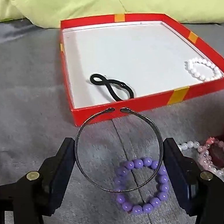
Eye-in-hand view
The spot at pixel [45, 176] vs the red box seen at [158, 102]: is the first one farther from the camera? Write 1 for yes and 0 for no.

0

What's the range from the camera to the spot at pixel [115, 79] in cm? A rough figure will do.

From where the picture was taken, the spot at pixel [115, 79] is about 24 centimeters away.

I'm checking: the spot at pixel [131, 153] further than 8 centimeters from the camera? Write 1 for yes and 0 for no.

1

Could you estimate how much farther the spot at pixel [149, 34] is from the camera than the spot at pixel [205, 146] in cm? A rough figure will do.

Relative to the camera, the spot at pixel [149, 34] is deeper than the spot at pixel [205, 146] by 18 centimeters.

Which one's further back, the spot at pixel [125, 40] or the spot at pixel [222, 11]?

Given the spot at pixel [125, 40] and the spot at pixel [222, 11], the farther one from the lens is the spot at pixel [222, 11].

